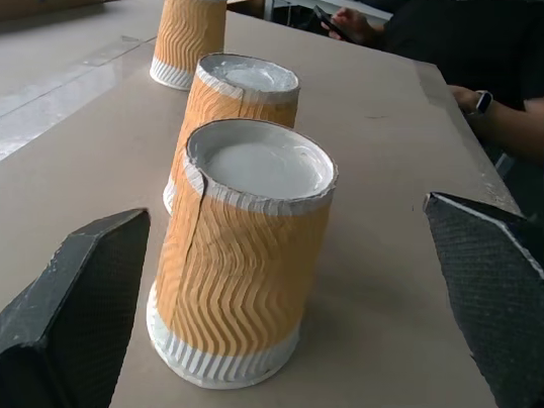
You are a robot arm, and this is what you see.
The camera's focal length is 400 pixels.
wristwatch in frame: yep
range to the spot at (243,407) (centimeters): 14.3
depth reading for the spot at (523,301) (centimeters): 6.8
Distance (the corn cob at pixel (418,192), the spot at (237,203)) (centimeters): no corn cob visible
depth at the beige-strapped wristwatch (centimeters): beige-strapped wristwatch not visible
